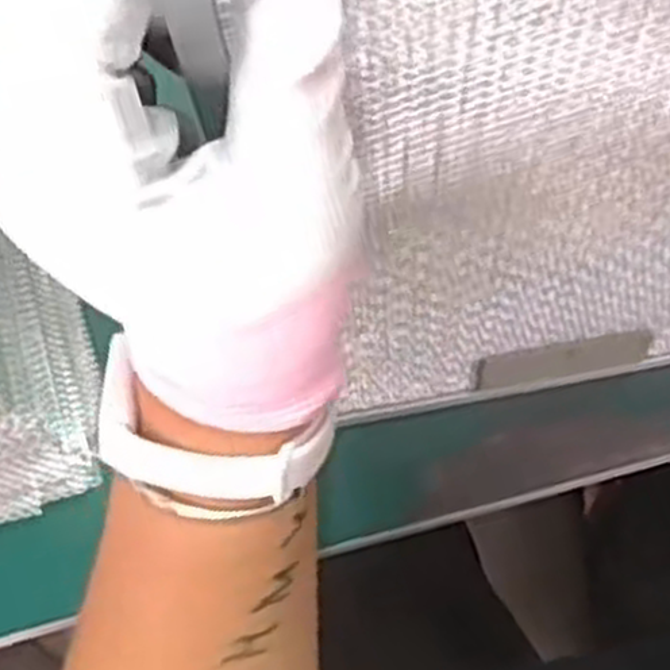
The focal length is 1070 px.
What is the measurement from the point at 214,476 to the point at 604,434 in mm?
289

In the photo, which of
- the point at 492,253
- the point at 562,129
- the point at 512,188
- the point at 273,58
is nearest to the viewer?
the point at 273,58

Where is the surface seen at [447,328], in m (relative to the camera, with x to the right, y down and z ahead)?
(0.048, -0.002, 0.452)

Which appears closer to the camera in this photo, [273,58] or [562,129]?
[273,58]

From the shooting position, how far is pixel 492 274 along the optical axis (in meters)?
0.405

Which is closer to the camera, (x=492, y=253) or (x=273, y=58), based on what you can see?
(x=273, y=58)

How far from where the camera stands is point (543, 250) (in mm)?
390

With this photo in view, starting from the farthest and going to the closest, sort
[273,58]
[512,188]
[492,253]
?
[492,253], [512,188], [273,58]

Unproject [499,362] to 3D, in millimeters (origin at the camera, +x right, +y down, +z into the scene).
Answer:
(77, 13, 499)

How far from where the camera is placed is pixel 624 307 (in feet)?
1.489

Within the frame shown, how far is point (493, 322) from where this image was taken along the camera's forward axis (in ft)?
1.483

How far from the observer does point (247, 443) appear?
301mm

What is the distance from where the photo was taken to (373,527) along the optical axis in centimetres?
52.4

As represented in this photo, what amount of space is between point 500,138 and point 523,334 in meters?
0.176

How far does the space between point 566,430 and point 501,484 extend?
0.146ft

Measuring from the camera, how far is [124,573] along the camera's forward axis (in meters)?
0.346

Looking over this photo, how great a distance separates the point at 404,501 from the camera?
0.532m

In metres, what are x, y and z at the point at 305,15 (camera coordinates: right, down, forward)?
(-0.006, -0.067, 0.228)

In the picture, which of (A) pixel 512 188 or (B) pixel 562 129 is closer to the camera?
(B) pixel 562 129

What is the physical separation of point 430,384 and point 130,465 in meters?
0.226

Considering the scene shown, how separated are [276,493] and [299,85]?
0.122 meters

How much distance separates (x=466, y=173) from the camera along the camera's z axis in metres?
0.324

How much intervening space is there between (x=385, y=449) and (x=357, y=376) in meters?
0.046
